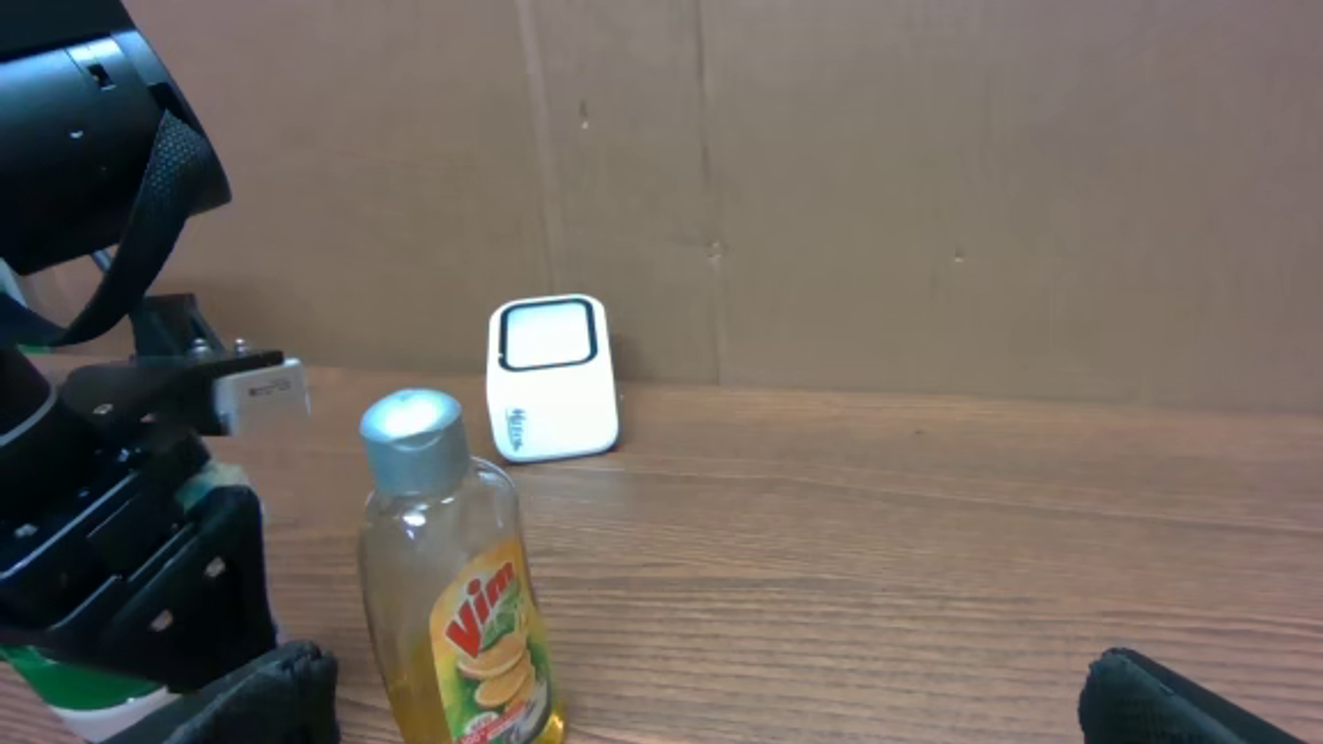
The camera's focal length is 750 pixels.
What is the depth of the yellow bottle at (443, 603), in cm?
24.5
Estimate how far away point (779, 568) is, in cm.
41.8
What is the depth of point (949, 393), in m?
0.616
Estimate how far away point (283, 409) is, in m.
0.292
